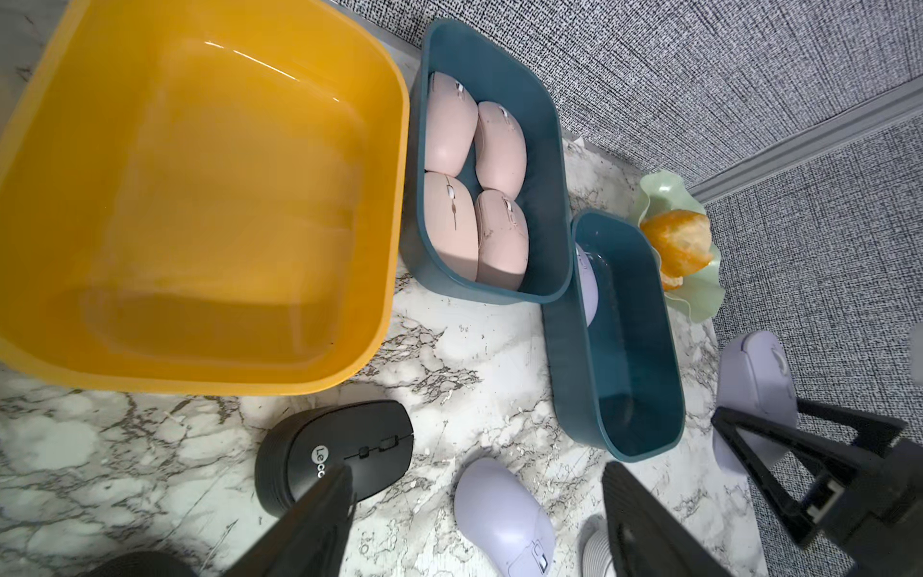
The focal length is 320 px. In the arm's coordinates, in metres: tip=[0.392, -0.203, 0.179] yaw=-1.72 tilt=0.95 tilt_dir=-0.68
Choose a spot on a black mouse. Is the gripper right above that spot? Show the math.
Black mouse: at (360, 435)
Going straight down, the gripper lands at: (348, 438)
Gap right in the image ≈ 0.008 m
Gap up in the image ≈ 0.001 m
Image right, in the arm's axes = (cos(yaw), sin(yaw)) = (cos(-1.72), sin(-1.72)) = (-0.149, -0.989)
Image up, in the arm's axes = (-sin(yaw), cos(yaw)) = (0.989, -0.149)
Move = gap right × image right + gap up × image up = 0.008 × (-0.149, -0.989) + 0.001 × (0.989, -0.149) = (0.000, -0.008) m
Target = tip + move = (0.392, -0.203) + (0.000, -0.008) = (0.392, -0.211) m
Length of the move = √(0.000² + (-0.008)²) = 0.008 m
Lined up (within 0.02 m)? 0.008 < 0.02, so yes
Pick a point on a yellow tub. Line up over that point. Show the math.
Yellow tub: at (203, 145)
Going straight down, the gripper lands at: (348, 438)
Gap right in the image ≈ -0.106 m
Gap up in the image ≈ 0.171 m
Image right, in the arm's axes = (cos(yaw), sin(yaw)) = (cos(-1.72), sin(-1.72)) = (-0.149, -0.989)
Image up, in the arm's axes = (-sin(yaw), cos(yaw)) = (0.989, -0.149)
Move = gap right × image right + gap up × image up = -0.106 × (-0.149, -0.989) + 0.171 × (0.989, -0.149) = (0.185, 0.079) m
Target = tip + move = (0.392, -0.203) + (0.185, 0.079) = (0.577, -0.124) m
Length of the move = √(0.185² + 0.079²) = 0.201 m
Lined up before moving (within 0.02 m)? 0.201 ≥ 0.02, so no
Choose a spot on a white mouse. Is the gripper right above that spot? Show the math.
White mouse: at (501, 518)
Going straight down, the gripper lands at: (348, 438)
Gap right in the image ≈ 0.117 m
Gap up in the image ≈ -0.058 m
Image right, in the arm's axes = (cos(yaw), sin(yaw)) = (cos(-1.72), sin(-1.72)) = (-0.149, -0.989)
Image up, in the arm's axes = (-sin(yaw), cos(yaw)) = (0.989, -0.149)
Move = gap right × image right + gap up × image up = 0.117 × (-0.149, -0.989) + (-0.058) × (0.989, -0.149) = (-0.075, -0.107) m
Target = tip + move = (0.392, -0.203) + (-0.075, -0.107) = (0.317, -0.310) m
Length of the move = √((-0.075)² + (-0.107)²) = 0.131 m
Lined up (within 0.02 m)? 0.131 ≥ 0.02, so no
